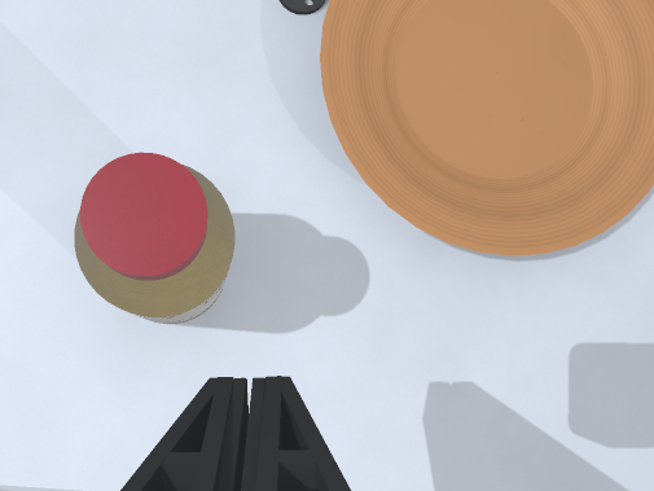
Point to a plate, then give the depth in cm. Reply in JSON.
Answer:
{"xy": [503, 91], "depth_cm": 33.2}

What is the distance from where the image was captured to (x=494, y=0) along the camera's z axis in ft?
1.10

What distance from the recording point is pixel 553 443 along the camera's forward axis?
0.32 meters

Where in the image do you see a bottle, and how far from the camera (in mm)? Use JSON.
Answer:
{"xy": [154, 237], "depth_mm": 176}

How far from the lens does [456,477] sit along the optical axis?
1.017 ft

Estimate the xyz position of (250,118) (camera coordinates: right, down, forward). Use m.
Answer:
(-0.033, -0.054, 0.316)

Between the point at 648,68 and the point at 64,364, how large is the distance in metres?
0.28

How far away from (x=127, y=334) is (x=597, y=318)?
0.20m

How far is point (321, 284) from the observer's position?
312 mm

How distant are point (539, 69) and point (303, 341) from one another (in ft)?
0.53

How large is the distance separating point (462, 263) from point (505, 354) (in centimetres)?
4.3

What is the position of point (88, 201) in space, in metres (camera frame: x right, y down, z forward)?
(-0.057, -0.010, 0.175)

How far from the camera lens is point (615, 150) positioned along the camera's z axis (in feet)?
1.08

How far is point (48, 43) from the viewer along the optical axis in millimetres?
306

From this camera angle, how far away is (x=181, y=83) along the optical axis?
0.31m

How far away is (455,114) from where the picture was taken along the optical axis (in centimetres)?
32.7
